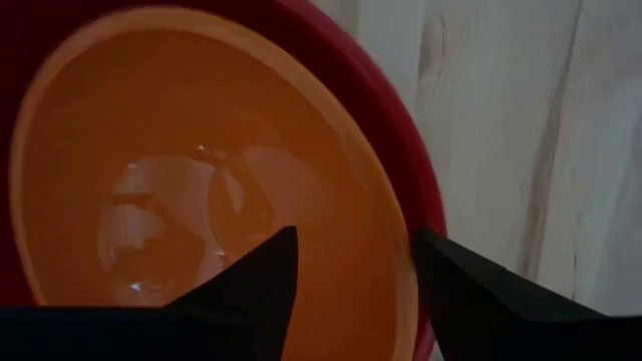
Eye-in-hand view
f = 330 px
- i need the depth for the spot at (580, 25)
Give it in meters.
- 0.203 meters
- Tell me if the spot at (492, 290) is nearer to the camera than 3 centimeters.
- No
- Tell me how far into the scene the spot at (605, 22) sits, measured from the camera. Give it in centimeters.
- 20.1 centimeters
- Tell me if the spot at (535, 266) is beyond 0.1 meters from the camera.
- Yes
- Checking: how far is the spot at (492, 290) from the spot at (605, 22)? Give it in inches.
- 9.1 inches
